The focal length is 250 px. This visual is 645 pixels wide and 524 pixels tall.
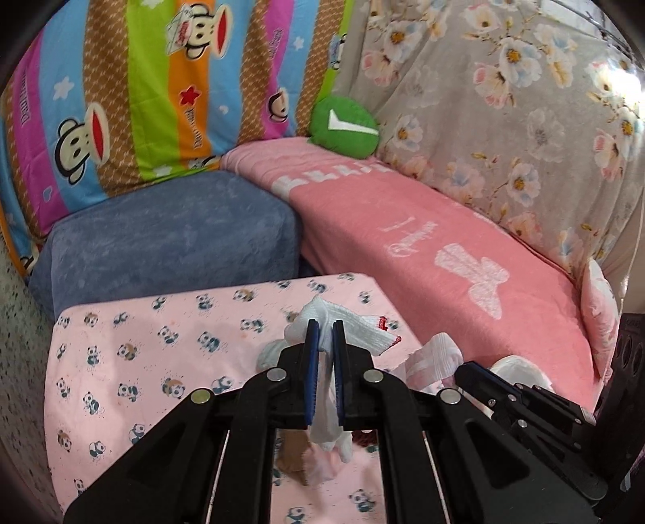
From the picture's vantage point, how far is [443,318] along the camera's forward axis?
48.9 cm

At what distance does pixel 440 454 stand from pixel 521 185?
1084 millimetres

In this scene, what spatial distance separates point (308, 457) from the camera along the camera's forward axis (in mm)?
206

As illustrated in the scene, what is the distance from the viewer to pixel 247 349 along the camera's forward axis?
333 millimetres

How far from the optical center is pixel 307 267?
0.803m

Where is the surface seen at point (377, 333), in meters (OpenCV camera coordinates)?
(0.027, 0.037, 0.128)

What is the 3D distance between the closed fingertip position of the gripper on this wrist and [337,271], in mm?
535

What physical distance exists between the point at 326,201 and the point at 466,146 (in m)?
0.689

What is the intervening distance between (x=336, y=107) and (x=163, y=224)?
91.7cm

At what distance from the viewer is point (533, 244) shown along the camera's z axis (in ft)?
2.629

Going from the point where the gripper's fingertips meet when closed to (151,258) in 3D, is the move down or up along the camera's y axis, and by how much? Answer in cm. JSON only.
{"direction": "up", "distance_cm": 4.6}

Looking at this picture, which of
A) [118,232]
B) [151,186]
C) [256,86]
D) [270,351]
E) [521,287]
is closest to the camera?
[270,351]

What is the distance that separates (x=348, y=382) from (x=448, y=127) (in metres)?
1.105

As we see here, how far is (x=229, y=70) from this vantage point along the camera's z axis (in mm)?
559

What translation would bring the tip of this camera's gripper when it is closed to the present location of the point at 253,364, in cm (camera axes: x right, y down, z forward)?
(-10.5, 10.6, 18.7)

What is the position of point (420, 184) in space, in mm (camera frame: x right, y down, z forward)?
(412, -354, 1014)

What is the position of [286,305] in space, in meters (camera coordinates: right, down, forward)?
(-0.071, 0.071, 0.414)

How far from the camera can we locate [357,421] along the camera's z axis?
0.215ft

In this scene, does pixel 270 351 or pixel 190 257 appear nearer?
pixel 270 351

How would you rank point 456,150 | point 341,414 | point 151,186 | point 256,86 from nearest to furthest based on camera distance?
point 341,414 → point 151,186 → point 256,86 → point 456,150

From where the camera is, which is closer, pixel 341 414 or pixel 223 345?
pixel 341 414

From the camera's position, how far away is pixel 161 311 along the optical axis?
0.336 meters

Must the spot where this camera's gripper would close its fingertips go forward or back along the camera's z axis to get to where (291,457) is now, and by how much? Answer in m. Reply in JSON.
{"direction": "forward", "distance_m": 0.081}

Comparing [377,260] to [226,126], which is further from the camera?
[226,126]

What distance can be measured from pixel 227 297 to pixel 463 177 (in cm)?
101.8

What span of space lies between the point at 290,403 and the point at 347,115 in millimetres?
1206

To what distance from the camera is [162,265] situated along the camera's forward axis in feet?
1.418
